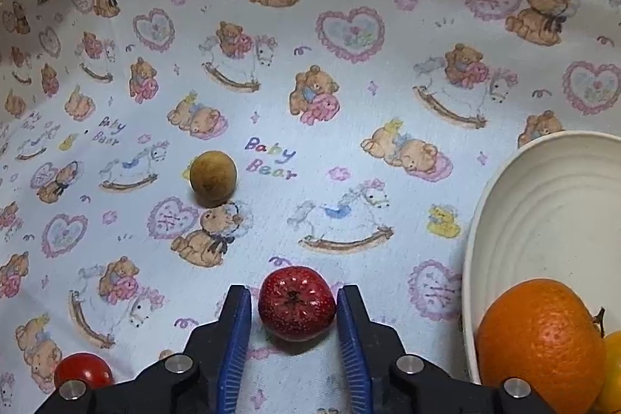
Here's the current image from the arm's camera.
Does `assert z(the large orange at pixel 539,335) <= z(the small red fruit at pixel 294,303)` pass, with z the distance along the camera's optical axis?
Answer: Yes
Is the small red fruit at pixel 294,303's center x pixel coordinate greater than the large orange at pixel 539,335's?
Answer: No
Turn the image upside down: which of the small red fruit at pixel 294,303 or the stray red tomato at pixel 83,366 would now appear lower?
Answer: The small red fruit
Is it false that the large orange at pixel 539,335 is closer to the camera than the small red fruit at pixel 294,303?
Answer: No
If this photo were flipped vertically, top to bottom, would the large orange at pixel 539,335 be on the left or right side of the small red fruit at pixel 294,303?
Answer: Right
